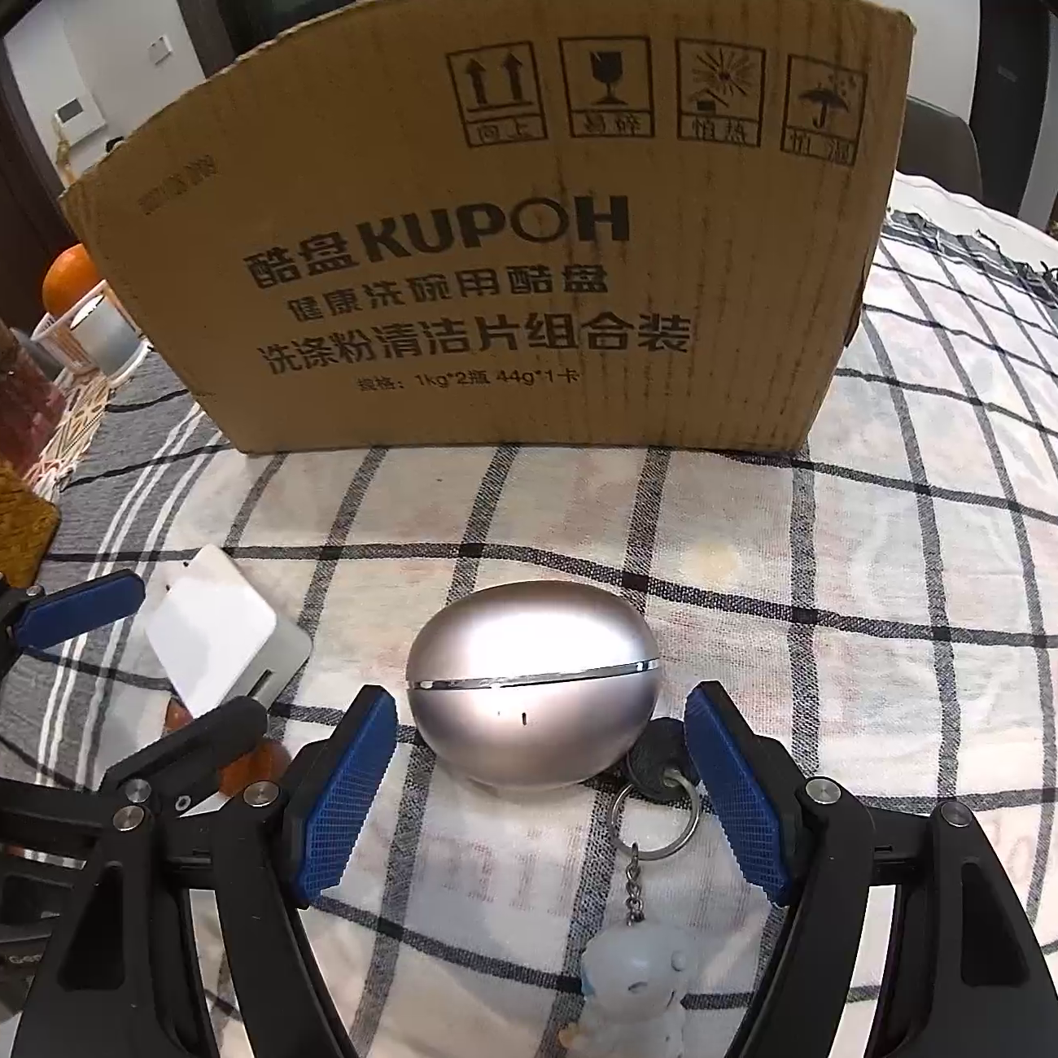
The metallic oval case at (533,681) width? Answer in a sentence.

The width across the metallic oval case at (533,681) works out to 6.0 cm.

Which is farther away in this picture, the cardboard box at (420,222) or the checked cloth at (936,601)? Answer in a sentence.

Between the cardboard box at (420,222) and the checked cloth at (936,601), the more distant from the lens is the checked cloth.

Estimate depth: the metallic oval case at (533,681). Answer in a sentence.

Looking through the camera, the metallic oval case at (533,681) is about 10.9 cm away.

